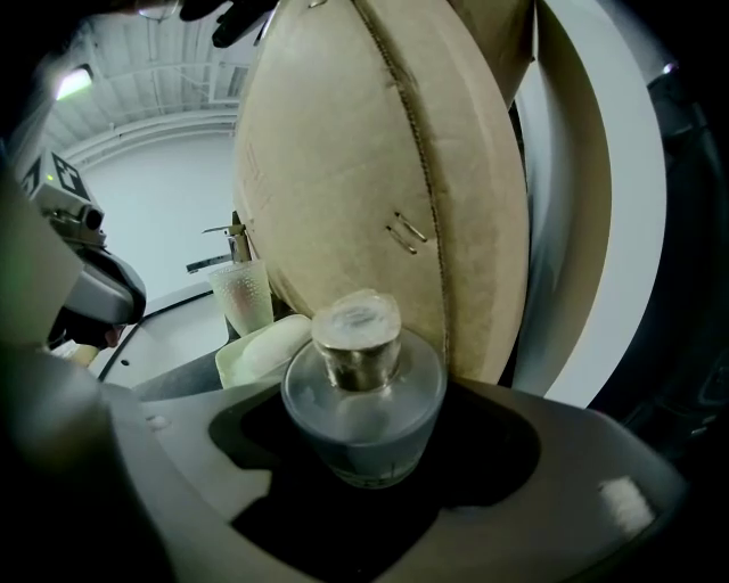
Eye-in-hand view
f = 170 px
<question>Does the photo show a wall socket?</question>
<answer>No.</answer>
<question>Work out how far the spot at (386, 253) is from the camera's viewpoint. Spell it out.</question>
<answer>Seventy-five millimetres.</answer>
